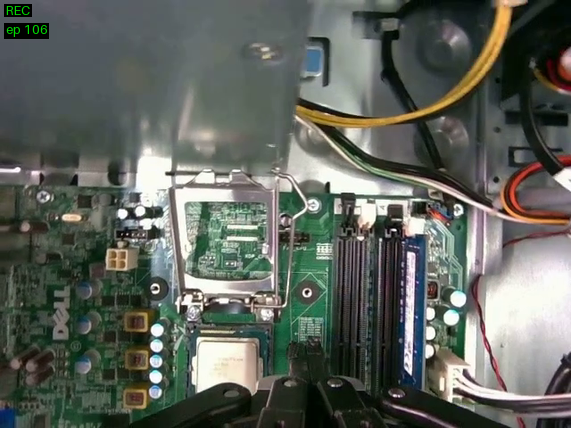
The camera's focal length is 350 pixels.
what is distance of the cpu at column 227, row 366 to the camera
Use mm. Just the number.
168
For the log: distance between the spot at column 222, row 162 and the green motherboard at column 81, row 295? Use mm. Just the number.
96
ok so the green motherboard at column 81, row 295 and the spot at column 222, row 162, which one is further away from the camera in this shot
green motherboard at column 81, row 295
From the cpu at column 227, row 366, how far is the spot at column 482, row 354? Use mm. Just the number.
131
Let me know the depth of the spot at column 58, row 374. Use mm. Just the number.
172
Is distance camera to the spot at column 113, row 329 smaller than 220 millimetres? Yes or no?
yes
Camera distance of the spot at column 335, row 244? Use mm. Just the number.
174
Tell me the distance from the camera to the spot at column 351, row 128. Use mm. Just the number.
186
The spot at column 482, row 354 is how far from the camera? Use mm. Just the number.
182
